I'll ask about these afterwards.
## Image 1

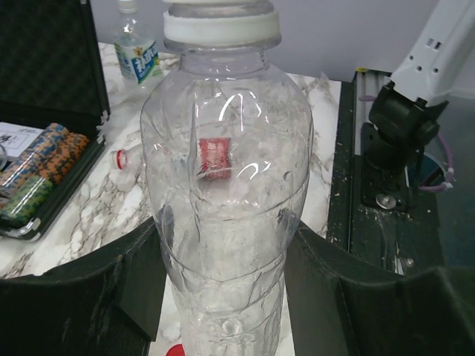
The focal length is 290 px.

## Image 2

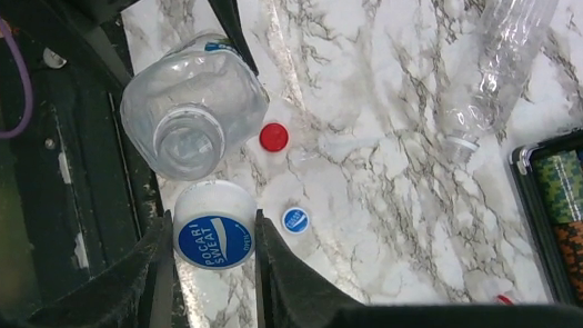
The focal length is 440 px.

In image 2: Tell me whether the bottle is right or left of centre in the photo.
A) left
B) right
B
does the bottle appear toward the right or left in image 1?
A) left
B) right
A
